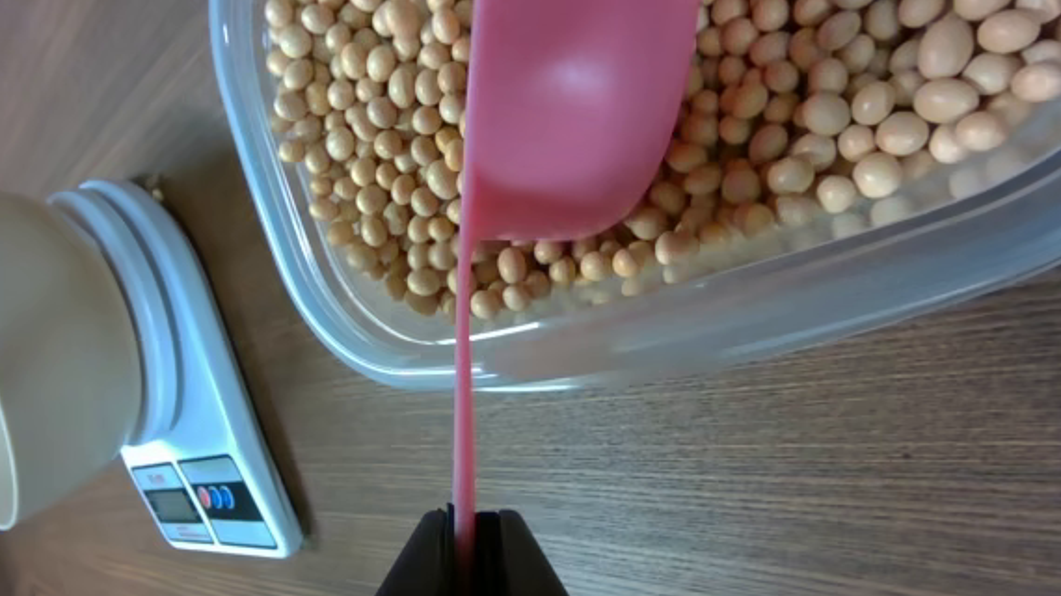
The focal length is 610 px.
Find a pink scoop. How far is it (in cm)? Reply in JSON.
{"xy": [581, 45], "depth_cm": 8.4}
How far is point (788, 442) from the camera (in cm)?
15.2
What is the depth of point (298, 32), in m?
0.130
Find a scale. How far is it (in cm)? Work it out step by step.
Position in the image: (196, 455)
Edges: (92, 180), (234, 553)
Apparent size = √((234 − 92)² + (553 − 180)²) = 399 px
True size ≈ 21.4 cm
Depth = focal length × true size / apparent size = 610 × 21.4 / 399 = 32.7 cm
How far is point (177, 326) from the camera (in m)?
0.293
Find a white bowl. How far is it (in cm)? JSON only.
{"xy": [15, 336], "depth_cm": 23.2}
